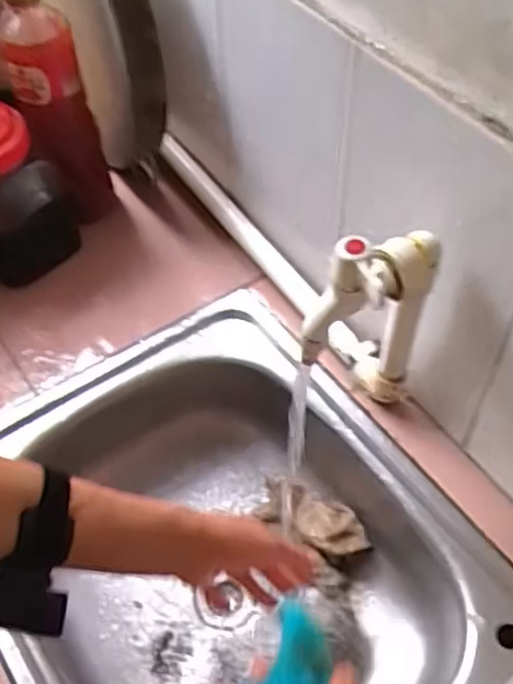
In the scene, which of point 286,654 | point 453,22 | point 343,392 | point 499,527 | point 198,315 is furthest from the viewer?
point 198,315

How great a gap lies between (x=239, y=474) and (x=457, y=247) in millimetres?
375

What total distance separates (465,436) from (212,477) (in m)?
0.305

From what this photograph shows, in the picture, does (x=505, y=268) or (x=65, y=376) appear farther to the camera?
(x=65, y=376)

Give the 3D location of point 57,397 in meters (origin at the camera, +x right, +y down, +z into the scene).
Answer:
(-0.211, 0.060, 0.768)

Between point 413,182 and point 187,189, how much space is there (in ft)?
1.325

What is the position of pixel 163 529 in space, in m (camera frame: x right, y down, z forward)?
(-0.066, 0.134, 0.508)

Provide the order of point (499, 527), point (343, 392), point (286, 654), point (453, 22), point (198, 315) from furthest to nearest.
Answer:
1. point (198, 315)
2. point (343, 392)
3. point (499, 527)
4. point (453, 22)
5. point (286, 654)

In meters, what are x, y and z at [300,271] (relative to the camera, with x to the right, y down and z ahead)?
(0.049, -0.077, 0.840)

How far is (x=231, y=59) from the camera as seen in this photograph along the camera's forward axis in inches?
29.78

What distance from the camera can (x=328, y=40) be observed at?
616 millimetres

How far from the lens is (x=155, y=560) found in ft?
1.720

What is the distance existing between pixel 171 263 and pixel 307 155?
0.223 m

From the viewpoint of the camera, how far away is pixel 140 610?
72.6cm

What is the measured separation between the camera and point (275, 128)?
0.759 m

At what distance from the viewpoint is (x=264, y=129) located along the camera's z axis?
77.3cm

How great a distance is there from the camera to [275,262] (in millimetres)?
834

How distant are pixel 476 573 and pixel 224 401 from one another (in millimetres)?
326

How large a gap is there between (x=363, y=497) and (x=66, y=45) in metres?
0.566

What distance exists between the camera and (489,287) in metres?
0.572

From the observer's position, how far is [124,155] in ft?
3.101

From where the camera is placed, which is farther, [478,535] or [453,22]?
[478,535]

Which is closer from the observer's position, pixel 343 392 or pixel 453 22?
pixel 453 22
